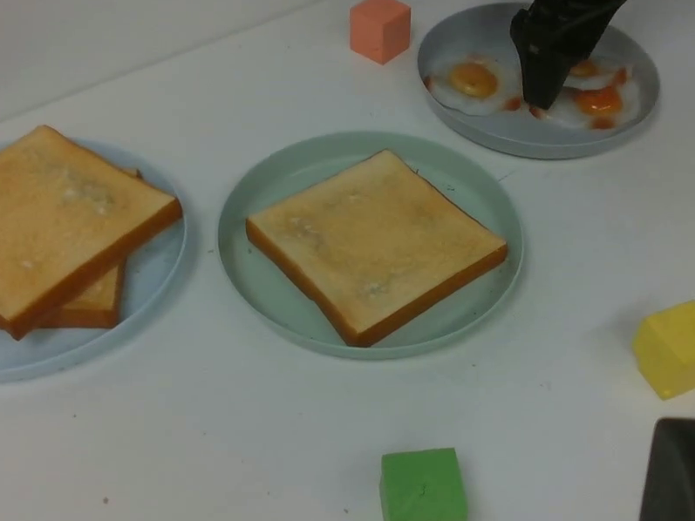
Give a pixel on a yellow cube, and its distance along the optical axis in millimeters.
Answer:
(680, 348), 398 mm
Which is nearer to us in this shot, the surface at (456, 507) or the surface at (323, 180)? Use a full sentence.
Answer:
Between the surface at (456, 507) and the surface at (323, 180), the one closer to the camera is the surface at (456, 507).
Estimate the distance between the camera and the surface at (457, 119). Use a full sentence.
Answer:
From the look of it, the surface at (457, 119) is 561 mm from the camera.
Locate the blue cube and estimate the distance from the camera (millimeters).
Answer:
This photo doesn't show any blue cube.
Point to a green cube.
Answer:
(422, 500)
